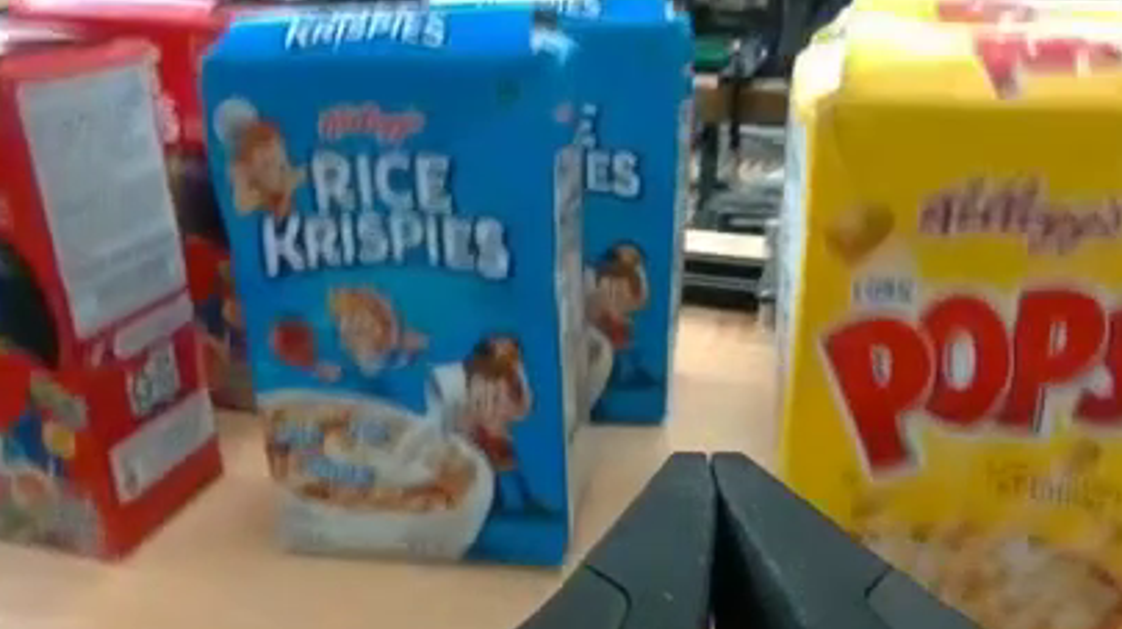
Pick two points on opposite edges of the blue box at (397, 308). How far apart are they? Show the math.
Physical span: about 12.3 cm
Opposite edges: (385, 6), (407, 552)
Span in the image = sqrt((407 - 385)^2 + (552 - 6)^2) = 546 px
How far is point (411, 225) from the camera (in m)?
0.188
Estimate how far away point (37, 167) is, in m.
0.181
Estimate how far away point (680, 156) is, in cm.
24.8
